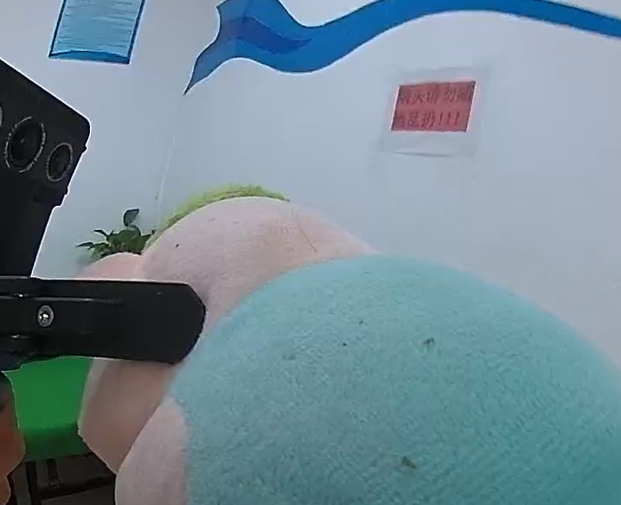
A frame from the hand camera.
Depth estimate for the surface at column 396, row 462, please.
7.1 centimeters
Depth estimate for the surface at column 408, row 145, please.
118.0 centimeters
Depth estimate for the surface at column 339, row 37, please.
143.7 centimeters
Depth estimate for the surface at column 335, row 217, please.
137.1 centimeters
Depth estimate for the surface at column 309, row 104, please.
151.6 centimeters
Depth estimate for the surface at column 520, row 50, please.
95.8 centimeters
